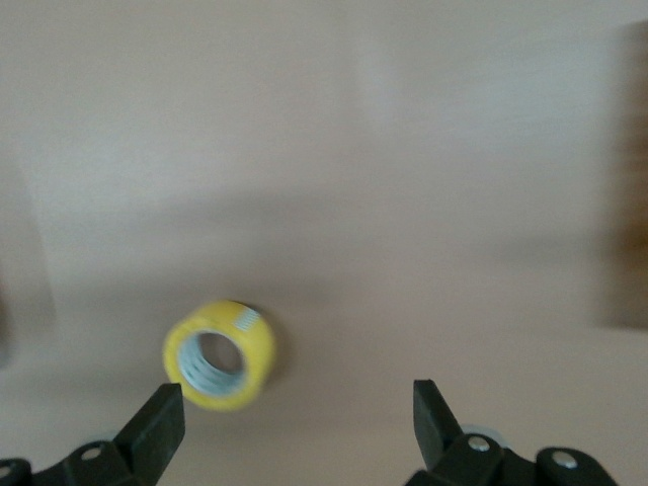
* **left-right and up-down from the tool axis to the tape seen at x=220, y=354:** 4.0 inches left, 3.6 inches down
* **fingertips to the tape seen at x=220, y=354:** 11.4 inches
